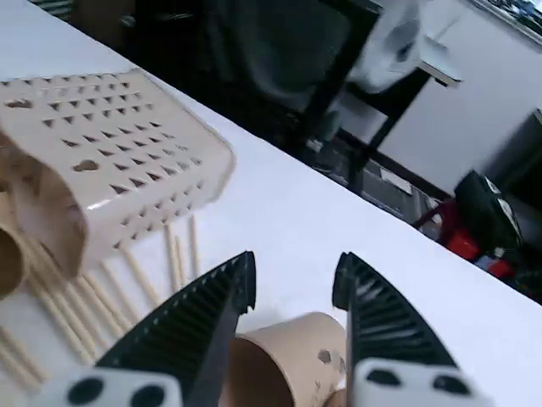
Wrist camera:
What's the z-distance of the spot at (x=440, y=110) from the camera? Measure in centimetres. roughly 203.7 centimetres
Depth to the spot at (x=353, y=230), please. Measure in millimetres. roughly 432 millimetres
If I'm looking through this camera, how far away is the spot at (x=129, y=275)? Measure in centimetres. roughly 28.1 centimetres
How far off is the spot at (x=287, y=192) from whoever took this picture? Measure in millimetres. roughly 424 millimetres
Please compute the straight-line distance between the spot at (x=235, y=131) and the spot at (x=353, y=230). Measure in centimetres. roughly 18.0 centimetres
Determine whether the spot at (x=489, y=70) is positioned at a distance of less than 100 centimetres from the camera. no
